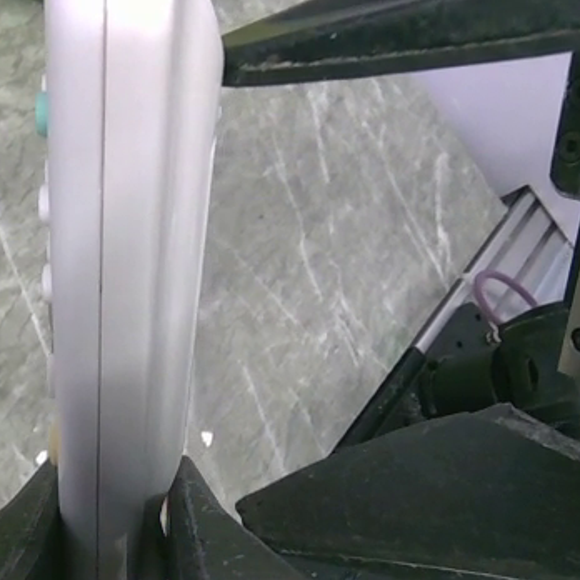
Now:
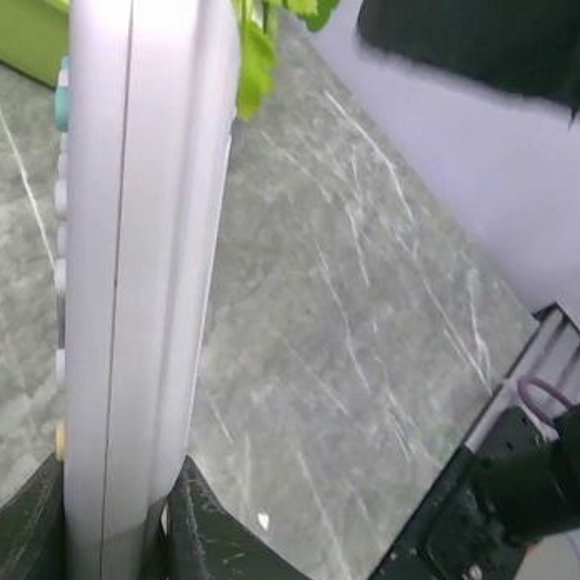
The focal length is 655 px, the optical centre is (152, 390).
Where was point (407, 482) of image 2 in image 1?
[353, 388]
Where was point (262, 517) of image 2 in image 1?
[206, 434]
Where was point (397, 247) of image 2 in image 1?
[362, 135]
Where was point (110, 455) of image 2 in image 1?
moved
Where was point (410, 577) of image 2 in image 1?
[349, 480]
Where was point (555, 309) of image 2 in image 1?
[527, 191]
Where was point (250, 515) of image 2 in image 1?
[194, 434]
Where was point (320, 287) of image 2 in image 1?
[275, 188]
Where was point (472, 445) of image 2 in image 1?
[422, 345]
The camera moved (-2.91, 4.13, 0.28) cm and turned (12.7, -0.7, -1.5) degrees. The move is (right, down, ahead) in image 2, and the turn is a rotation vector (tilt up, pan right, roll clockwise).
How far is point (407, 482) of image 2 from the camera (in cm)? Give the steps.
Same point in image 1: (353, 388)
Lens distortion: small
Corrected for the turn = (353, 388) rotated by (-12.7, 0.7, 1.5) degrees = (365, 541)
Disparity in y = 541 − 482 = 59 px
Pixels from centre = 541 − 390 = 151 px
Depth = (focal length × move down − pixels from centre × move ahead) ÷ disparity = (655 × 4.13 − 151 × 0.28) ÷ 59 = (2705.15 − 42.28) ÷ 59 = 2662.87 ÷ 59 = 45.1 cm
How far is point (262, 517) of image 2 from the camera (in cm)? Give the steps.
Same point in image 1: (206, 434)
Lens distortion: small
Corrected for the turn = (206, 434) rotated by (-12.7, 0.7, 1.5) degrees = (213, 586)
Disparity in y = 586 − 517 = 69 px
Pixels from centre = 586 − 390 = 196 px
Depth = (focal length × move down − pixels from centre × move ahead) ÷ disparity = (655 × 4.13 − 196 × 0.28) ÷ 69 = (2705.15 − 54.88) ÷ 69 = 2650.27 ÷ 69 = 38.4 cm
